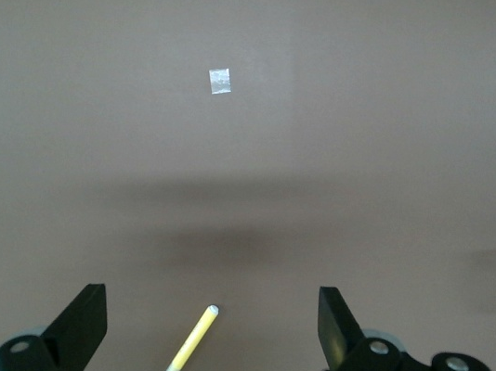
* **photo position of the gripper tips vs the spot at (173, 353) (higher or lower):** Higher.
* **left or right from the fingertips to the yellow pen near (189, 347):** Left.
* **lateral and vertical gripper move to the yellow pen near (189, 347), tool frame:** Left by 0.053 m, down by 0.217 m.
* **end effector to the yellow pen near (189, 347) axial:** 0.294 m.
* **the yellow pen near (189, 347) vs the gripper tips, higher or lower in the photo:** Lower.
